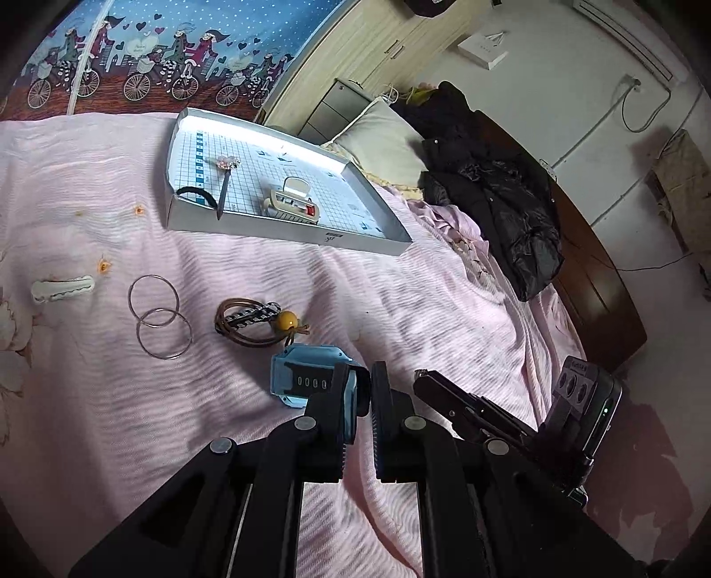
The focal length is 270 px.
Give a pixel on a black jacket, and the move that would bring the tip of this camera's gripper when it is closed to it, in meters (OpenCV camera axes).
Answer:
(497,195), offset (0.470, -0.382, 0.646)

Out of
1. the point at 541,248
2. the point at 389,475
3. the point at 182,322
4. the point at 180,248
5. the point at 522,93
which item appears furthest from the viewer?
the point at 522,93

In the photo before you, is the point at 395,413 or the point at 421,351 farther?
the point at 421,351

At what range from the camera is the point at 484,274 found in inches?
23.14

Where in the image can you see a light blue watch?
[302,378]

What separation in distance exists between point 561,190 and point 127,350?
1454 millimetres

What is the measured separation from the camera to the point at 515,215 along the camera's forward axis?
0.75 metres

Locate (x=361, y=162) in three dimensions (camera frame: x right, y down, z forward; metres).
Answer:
(0.013, -0.414, 0.750)

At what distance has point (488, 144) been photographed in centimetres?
83.0

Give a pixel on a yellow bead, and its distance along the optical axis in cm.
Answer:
[286, 321], 21.8 cm

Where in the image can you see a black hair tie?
[195,195]

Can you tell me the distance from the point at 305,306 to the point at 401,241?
23.7 cm

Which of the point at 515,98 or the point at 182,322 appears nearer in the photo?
the point at 182,322

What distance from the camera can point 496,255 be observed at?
712 millimetres

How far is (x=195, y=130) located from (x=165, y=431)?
405mm

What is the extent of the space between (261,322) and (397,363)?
15.1cm

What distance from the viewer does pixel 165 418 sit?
0.405 feet

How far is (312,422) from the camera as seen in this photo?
77 mm

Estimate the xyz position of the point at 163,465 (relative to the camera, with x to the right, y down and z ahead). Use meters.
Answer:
(-0.109, 0.093, 0.103)

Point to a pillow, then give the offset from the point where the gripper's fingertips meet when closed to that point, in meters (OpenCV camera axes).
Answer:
[382, 142], offset (0.081, -0.539, 0.639)

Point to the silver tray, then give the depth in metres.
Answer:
(284, 226), 0.262 metres

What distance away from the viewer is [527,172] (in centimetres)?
81.7

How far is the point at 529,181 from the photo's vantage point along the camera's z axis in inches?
31.85
